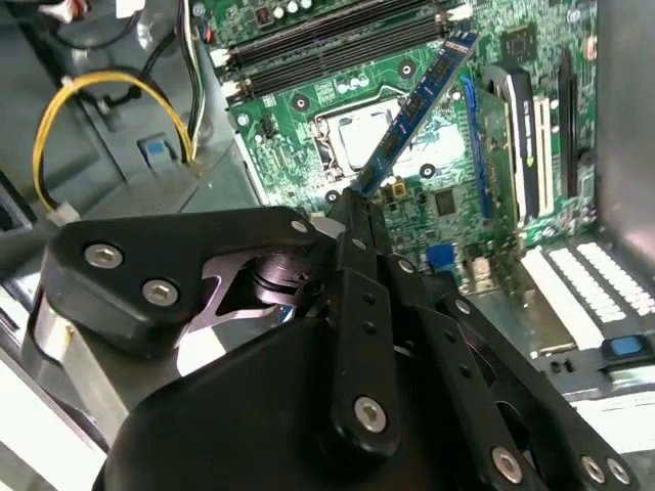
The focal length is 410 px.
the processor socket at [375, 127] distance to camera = 11 in.
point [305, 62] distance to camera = 10 in.
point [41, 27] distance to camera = 11 in.
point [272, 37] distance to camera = 10 in.
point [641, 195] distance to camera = 10 in.
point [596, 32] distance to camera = 10 in.
